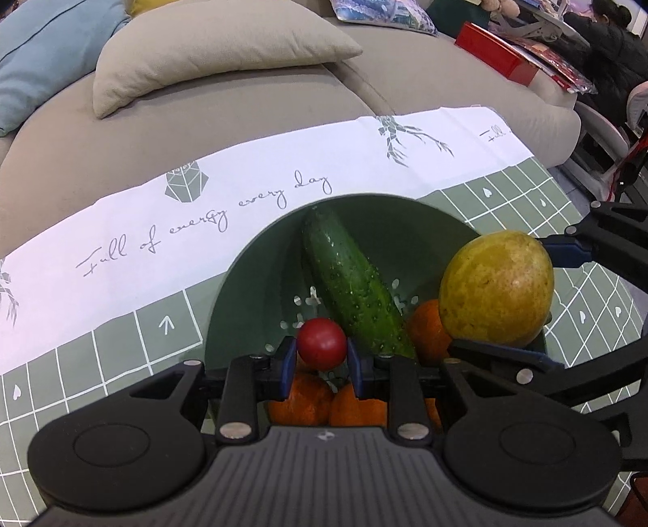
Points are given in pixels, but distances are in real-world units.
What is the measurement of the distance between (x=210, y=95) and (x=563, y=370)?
49.1cm

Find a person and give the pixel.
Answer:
(615, 36)

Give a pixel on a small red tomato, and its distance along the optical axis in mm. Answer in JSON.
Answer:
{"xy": [321, 344], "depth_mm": 147}

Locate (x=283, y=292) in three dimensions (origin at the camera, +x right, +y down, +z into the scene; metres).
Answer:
(-0.030, 0.015, 0.213)

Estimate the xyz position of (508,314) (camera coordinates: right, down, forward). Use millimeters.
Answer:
(82, 19, 117)

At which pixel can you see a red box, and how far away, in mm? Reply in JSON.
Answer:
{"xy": [500, 61], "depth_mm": 612}

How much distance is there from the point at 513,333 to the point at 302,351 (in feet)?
0.343

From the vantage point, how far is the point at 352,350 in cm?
12.7

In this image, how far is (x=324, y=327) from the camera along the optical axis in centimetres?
15.3

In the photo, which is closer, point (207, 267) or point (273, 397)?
point (273, 397)

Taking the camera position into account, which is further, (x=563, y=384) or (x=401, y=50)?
(x=401, y=50)

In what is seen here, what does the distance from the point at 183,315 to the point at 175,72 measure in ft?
1.209

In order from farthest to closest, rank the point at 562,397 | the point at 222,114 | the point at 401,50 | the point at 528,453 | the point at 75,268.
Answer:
the point at 401,50 > the point at 222,114 > the point at 75,268 > the point at 562,397 > the point at 528,453

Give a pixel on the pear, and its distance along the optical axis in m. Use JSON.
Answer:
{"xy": [496, 288], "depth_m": 0.120}

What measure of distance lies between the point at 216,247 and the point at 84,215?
0.593 ft

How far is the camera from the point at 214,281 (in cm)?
23.9

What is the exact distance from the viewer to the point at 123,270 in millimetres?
231

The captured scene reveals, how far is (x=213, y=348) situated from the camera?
0.446 feet

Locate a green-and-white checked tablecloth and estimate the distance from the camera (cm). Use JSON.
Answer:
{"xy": [121, 345], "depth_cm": 19.9}

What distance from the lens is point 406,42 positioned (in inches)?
23.50

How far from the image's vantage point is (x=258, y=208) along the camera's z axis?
28.1 centimetres

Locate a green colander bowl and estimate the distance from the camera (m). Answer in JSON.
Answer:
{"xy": [251, 283], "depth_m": 0.173}

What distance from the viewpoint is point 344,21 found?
0.590 m
